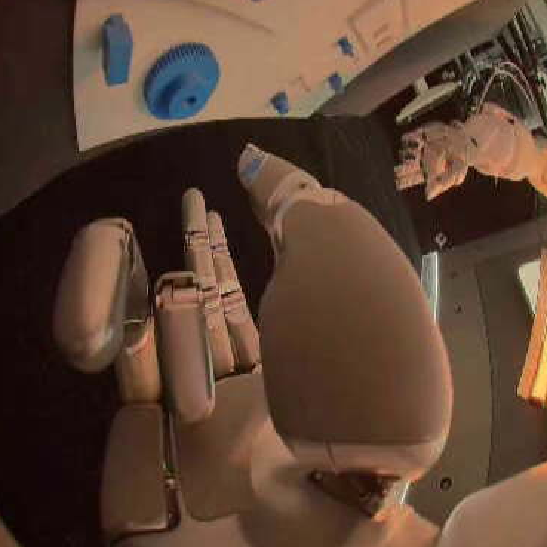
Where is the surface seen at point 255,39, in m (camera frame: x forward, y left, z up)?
(0.122, 0.015, 0.159)

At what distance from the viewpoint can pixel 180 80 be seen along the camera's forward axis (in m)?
0.107

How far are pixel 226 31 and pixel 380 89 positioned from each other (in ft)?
1.731

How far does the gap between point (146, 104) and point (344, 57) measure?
0.856ft

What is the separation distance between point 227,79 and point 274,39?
5.6 centimetres

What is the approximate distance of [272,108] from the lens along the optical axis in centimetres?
26.0

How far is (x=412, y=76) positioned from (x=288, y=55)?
54.4 cm

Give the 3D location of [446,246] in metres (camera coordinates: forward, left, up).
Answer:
(2.080, -2.323, 0.237)

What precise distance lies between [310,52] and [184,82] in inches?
6.17

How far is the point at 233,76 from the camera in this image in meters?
0.156

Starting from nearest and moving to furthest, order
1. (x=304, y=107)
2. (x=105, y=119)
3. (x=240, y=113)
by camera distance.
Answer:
(x=105, y=119)
(x=240, y=113)
(x=304, y=107)

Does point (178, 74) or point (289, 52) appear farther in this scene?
point (289, 52)

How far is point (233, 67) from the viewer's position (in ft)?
0.472

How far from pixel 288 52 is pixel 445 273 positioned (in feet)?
9.177

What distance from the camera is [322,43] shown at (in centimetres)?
16.2

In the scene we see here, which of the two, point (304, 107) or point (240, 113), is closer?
point (240, 113)

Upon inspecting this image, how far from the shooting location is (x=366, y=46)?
189mm

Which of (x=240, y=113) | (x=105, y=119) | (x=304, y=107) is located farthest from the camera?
(x=304, y=107)

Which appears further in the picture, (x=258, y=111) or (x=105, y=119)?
(x=258, y=111)

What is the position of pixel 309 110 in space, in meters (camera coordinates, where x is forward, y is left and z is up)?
(0.341, -0.072, 0.259)

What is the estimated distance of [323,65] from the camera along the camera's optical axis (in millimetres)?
210

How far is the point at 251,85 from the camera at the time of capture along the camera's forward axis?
18.5cm

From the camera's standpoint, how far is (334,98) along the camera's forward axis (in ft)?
1.148
